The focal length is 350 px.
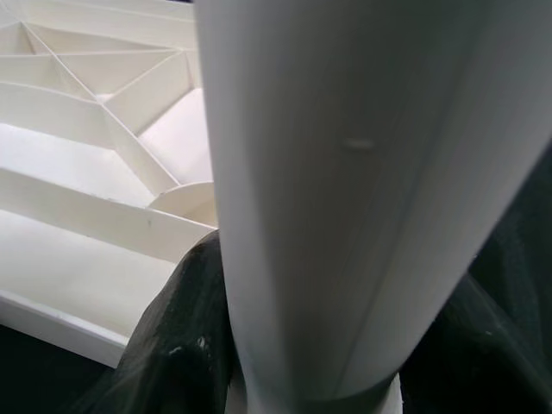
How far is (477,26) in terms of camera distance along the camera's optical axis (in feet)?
0.135

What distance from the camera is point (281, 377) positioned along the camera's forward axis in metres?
0.059

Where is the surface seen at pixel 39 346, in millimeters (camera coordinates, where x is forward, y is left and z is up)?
(129, 87, -54)

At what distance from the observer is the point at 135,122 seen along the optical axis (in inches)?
9.34

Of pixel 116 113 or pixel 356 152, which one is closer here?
pixel 356 152

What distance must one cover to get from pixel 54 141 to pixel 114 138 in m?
0.037

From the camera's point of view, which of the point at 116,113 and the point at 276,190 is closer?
the point at 276,190

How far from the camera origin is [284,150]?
0.168 feet

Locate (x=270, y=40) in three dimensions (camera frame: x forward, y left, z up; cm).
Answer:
(4.5, 0.1, 2.0)

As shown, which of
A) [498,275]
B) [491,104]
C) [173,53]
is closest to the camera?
[491,104]

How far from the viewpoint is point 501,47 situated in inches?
1.68

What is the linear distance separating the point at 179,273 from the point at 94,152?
0.182m

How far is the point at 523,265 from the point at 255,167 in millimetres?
210

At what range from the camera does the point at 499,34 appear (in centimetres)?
4.2

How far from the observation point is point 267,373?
6.0 cm

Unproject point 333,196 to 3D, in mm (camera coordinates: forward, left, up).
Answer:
(53, -9, 1)

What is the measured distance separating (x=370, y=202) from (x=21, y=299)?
4.89 inches

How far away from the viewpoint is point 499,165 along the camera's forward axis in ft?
0.172

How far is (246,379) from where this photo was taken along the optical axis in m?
0.064

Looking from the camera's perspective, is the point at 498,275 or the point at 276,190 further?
the point at 498,275

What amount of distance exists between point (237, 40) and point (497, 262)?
0.210m

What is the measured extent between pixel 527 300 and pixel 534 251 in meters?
0.042

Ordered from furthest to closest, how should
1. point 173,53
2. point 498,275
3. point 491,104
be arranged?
point 173,53 > point 498,275 > point 491,104
